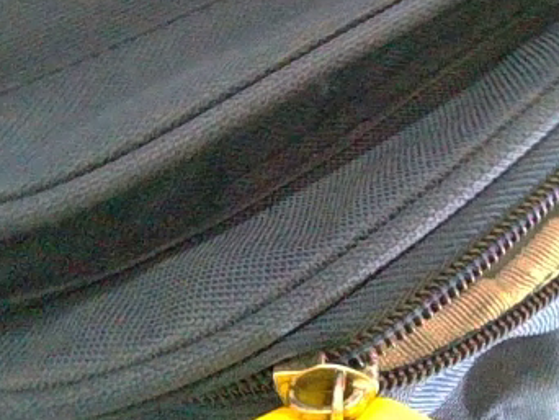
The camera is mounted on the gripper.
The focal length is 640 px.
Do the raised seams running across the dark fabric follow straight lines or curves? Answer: Gentle curves
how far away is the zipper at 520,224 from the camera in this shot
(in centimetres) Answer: about 9.9 cm
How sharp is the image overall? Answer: Somewhat soft and grainy
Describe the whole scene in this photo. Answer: This is a close-up of dark, woven fabric with raised seams, which looks like part of a bag. A partly open zipper with a gold-coloured metal slider runs along the lower right, showing tan material between its teeth. Something bright yellow sits at the bottom edge.
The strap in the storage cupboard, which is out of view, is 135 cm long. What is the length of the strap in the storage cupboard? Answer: 135 cm
